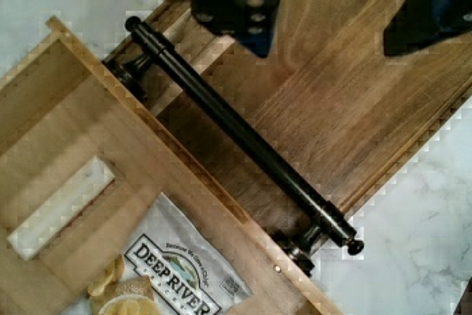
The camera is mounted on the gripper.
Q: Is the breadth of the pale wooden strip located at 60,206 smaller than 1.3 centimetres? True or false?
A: False
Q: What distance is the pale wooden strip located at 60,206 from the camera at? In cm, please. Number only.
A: 39.8
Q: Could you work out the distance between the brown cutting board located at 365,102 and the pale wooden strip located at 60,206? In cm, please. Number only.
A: 32.6
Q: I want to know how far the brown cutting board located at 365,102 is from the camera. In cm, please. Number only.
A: 44.5
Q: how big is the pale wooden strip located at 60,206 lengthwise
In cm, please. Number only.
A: 11.1
